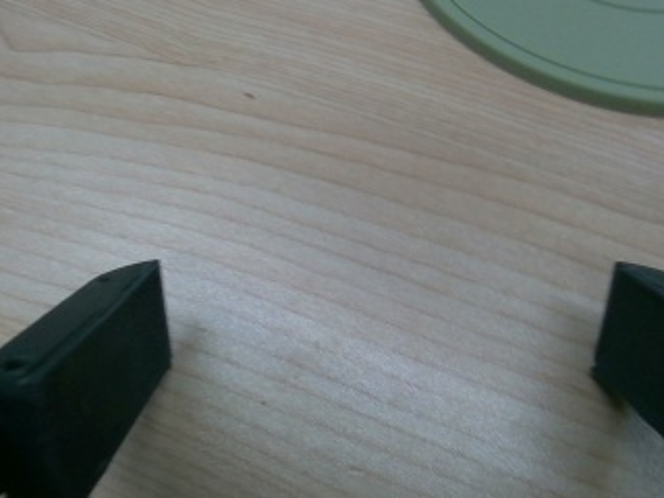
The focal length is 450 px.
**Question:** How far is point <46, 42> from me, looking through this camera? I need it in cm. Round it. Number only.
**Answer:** 15

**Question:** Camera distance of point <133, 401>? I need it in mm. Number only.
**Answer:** 74

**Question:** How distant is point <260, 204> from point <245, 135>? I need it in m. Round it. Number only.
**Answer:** 0.02

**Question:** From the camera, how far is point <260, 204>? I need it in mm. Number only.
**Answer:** 115

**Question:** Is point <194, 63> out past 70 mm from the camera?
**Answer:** yes

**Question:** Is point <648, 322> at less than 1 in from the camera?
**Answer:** no

